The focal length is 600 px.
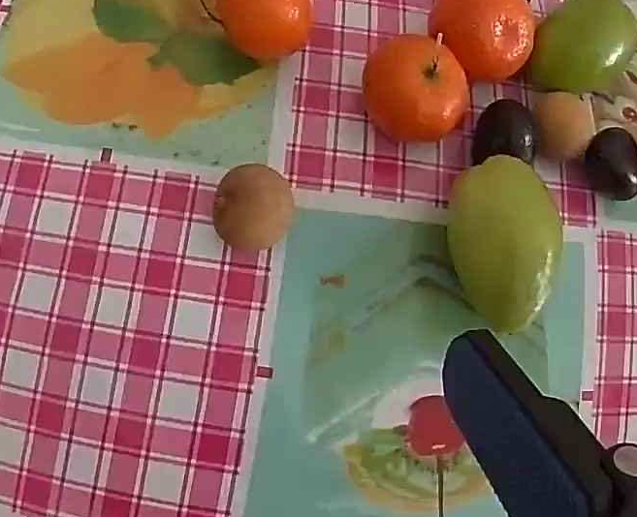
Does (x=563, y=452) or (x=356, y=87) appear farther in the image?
(x=356, y=87)

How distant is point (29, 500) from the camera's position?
6.46 inches

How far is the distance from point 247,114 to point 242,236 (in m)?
0.051

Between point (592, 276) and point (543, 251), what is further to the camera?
point (592, 276)

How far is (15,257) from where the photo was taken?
0.181 m

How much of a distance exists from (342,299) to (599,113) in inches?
5.41

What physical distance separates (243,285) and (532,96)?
0.449 ft

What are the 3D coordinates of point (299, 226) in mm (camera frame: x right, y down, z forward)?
(-6, -11, 198)

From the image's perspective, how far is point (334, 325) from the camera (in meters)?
0.192

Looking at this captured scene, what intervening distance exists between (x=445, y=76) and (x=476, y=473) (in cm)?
13.1

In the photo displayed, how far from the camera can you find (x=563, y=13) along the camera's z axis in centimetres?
20.3

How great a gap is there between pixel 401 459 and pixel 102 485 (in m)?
0.094

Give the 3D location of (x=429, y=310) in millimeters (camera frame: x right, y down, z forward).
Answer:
(37, 18, 198)

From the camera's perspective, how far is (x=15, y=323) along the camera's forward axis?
0.176 metres

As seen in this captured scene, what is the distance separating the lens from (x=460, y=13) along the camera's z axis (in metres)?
0.192

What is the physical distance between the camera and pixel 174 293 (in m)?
0.187

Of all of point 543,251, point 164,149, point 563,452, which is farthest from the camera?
point 164,149

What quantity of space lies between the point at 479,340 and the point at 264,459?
0.330ft

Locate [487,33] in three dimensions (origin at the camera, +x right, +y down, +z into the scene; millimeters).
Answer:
(62, -75, 191)

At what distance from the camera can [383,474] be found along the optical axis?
183 millimetres

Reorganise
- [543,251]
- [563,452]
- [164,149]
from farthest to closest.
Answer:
[164,149] → [543,251] → [563,452]

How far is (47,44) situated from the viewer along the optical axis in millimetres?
200

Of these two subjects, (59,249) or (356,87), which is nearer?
(59,249)
